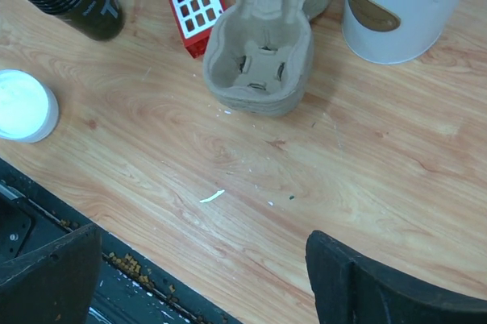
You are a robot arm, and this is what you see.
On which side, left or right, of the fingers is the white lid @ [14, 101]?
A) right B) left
B)
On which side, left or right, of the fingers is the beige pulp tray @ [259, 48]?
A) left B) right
B)
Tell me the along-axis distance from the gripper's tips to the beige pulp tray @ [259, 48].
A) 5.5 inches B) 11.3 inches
B)
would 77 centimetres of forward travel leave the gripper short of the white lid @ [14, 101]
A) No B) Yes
A)
